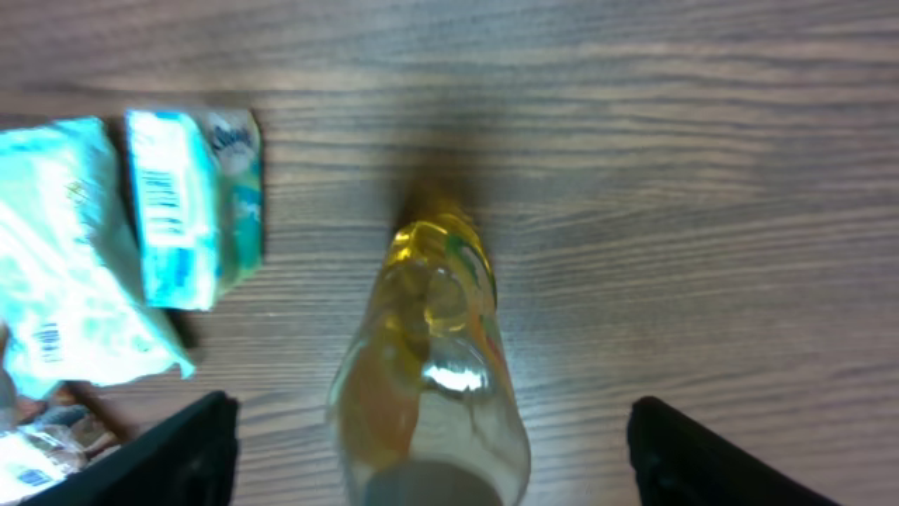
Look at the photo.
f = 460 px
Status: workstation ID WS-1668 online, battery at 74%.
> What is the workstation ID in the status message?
WS-1668
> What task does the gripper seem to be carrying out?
It seems to be reaching for or handling a clear bottle with yellowish contents.
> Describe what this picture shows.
Seen from above, a clear yellowish bottle lies between two dark gripper fingers over a brown wood-grain surface, with teal and other packages at the left.
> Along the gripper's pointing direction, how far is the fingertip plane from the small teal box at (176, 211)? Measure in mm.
81 mm from the fingertips.
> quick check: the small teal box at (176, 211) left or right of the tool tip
Pretty sure it's left.
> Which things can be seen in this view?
A clear yellowish bottle, a teal bag, a small teal box-like package, another partly visible package, two dark gripper fingers and a wood-grain surface are in view.
